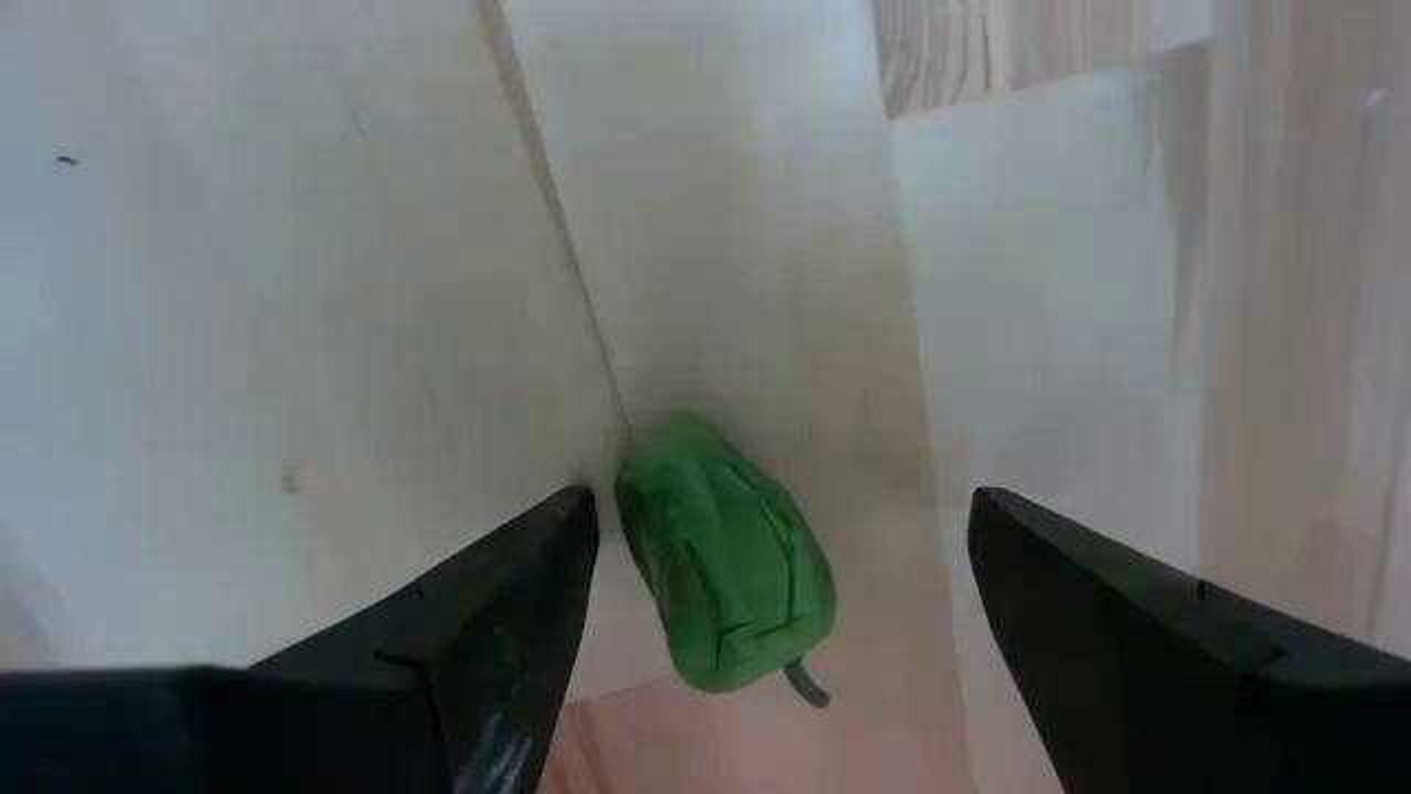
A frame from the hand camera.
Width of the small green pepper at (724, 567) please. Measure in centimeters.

That'd be about 2.4 centimeters.

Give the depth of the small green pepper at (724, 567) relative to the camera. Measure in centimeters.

That's 9.4 centimeters.

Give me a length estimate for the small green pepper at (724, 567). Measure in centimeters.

About 3.9 centimeters.

